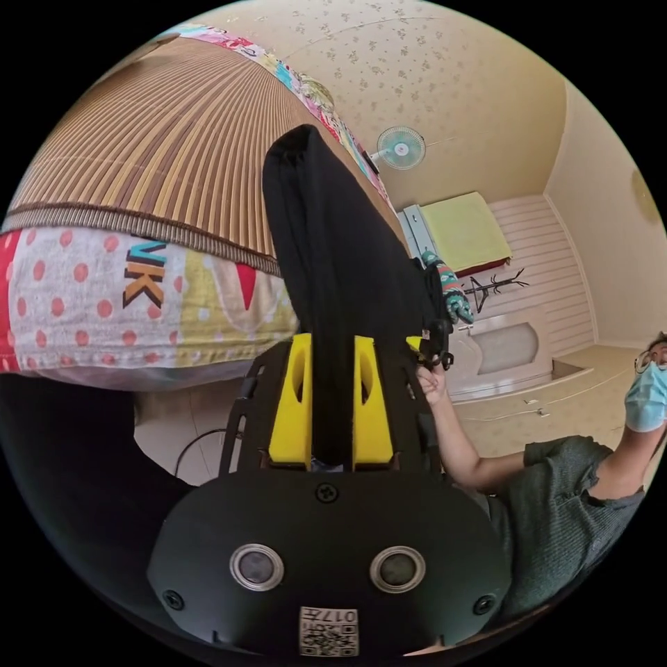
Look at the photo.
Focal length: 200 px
If I drew a straight line from the spot at pixel (474, 329) to the spot at pixel (460, 330), how long would it be?
1. 18.3 cm
2. 9.7 cm
Answer: 1
If I drew a straight line from the spot at pixel (232, 221) to the spot at pixel (370, 501), how long would it be?
1. 41.4 cm
2. 18.4 cm
3. 27.6 cm
Answer: 2
If I drew a straight line from the spot at pixel (411, 221) to the spot at pixel (168, 277), how long would it be?
1. 760.7 cm
2. 450.2 cm
3. 266.5 cm
Answer: 3
